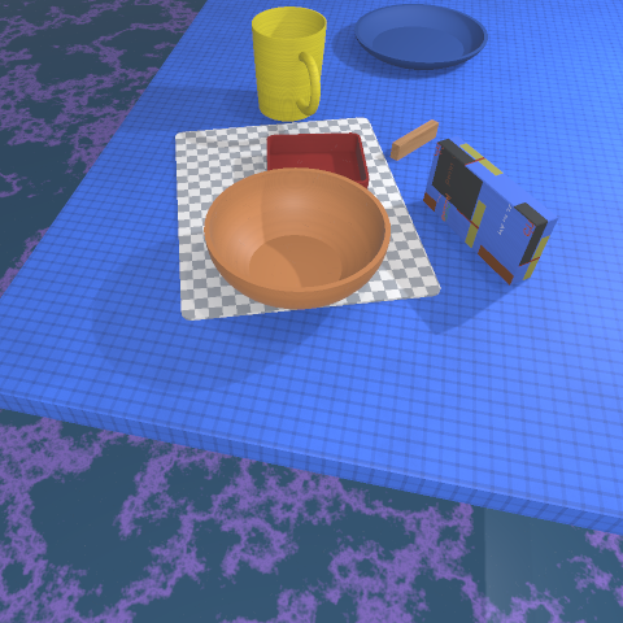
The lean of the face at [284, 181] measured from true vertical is 9 deg.
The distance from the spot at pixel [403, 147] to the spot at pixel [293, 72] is 140 millimeters.
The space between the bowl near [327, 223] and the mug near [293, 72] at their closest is 121 millimeters.
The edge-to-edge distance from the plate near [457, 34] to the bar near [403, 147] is 117 millimeters.
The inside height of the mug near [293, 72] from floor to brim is 89 millimeters.
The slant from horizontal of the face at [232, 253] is 44 deg.
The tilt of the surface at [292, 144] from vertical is 0 deg.
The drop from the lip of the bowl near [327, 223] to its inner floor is 49 millimeters.
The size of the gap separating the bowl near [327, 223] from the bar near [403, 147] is 124 millimeters.
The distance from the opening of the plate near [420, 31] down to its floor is 20 millimeters.
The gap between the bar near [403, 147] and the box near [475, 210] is 67 millimeters.
